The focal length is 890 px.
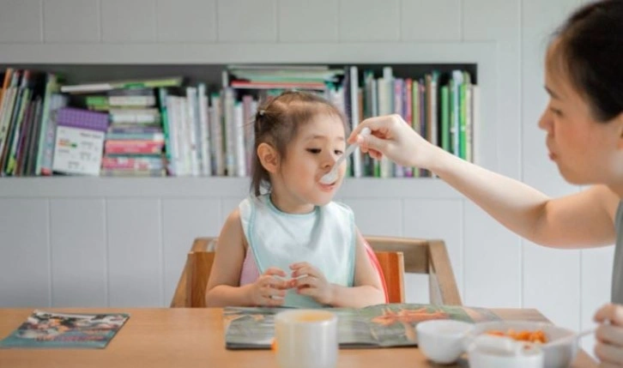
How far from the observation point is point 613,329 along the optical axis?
3.64 feet

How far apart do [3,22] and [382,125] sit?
5.34ft

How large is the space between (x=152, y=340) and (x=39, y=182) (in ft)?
5.34

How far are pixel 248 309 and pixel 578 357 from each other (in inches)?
22.0

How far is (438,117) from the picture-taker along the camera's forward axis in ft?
9.13

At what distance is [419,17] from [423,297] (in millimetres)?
888

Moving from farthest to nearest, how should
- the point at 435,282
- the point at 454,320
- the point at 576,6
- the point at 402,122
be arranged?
the point at 576,6
the point at 435,282
the point at 402,122
the point at 454,320

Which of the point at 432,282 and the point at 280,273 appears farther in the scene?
the point at 432,282

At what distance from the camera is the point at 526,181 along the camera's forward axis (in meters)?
2.80

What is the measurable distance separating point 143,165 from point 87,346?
1.56 metres

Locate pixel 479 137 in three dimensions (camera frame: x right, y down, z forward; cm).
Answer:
(52, -14, 278)

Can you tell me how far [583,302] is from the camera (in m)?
2.85

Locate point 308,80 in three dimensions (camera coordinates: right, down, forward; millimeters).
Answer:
(-9, -328, 2803)

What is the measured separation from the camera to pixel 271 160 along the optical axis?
1878mm

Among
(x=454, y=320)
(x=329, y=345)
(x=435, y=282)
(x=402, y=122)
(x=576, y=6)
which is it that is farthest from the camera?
(x=576, y=6)

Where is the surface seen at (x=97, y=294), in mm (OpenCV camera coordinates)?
(-702, 363, 2912)

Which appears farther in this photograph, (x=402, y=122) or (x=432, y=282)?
(x=432, y=282)

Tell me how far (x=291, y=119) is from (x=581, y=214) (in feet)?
2.02

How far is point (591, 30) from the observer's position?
4.21 feet

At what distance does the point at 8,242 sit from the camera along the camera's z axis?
2906mm

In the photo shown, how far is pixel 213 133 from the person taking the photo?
284cm

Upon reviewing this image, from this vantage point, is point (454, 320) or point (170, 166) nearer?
point (454, 320)

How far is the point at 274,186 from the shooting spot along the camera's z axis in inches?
74.8
